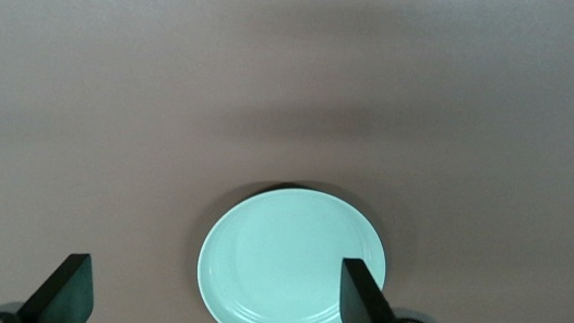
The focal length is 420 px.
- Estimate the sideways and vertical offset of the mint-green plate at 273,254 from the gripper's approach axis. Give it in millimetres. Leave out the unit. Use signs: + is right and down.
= (43, 116)
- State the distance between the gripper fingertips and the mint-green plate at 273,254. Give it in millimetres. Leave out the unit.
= 321
